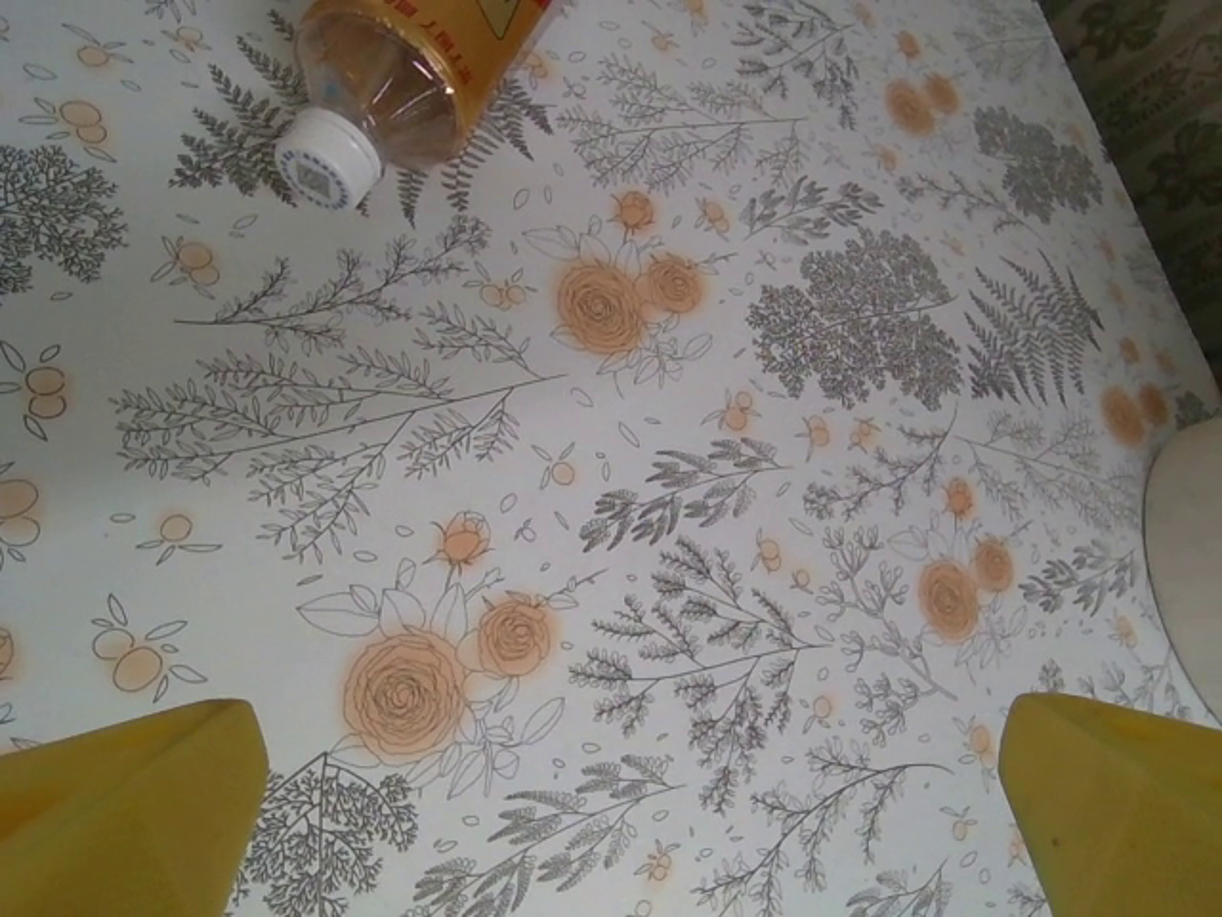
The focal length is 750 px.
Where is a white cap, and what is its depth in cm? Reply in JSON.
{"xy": [329, 161], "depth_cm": 23.6}
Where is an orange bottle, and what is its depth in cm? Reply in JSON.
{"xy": [405, 75], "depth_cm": 24.7}
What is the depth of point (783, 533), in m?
0.330
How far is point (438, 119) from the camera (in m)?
0.259
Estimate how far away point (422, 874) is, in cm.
23.3
